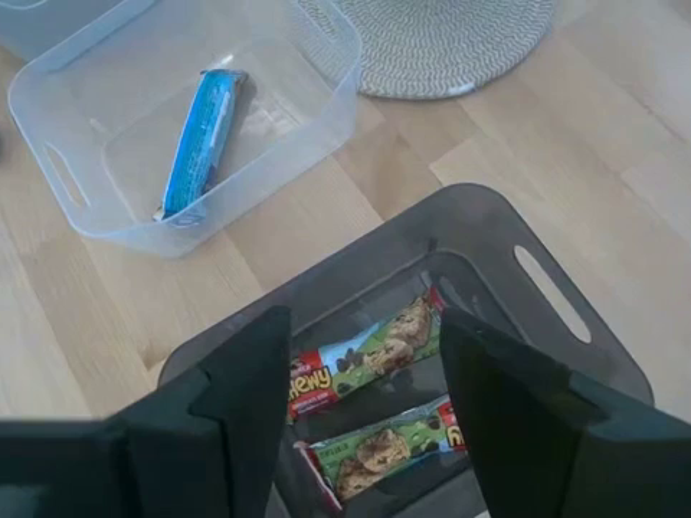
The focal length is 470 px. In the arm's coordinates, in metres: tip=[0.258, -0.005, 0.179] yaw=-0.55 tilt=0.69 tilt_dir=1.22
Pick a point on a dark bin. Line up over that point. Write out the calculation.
Dark bin: pixel (400, 353)
Going straight down, the gripper lands at: (386, 381)
Gap right in the image ≈ 0.010 m
Gap up in the image ≈ 0.014 m
Image right, in the arm's axes = (cos(yaw), sin(yaw)) = (cos(-0.55), sin(-0.55)) = (0.853, -0.523)
Image up, in the arm's axes = (-sin(yaw), cos(yaw)) = (0.523, 0.853)
Move = gap right × image right + gap up × image up = 0.010 × (0.853, -0.523) + 0.014 × (0.523, 0.853) = (0.016, 0.007) m
Goal = tip + move = (0.258, -0.005) + (0.016, 0.007) = (0.274, 0.002) m
Distance to move = √(0.016² + 0.007²) = 0.017 m
Lined up before moving (within 0.02 m)? 0.017 < 0.02, so yes
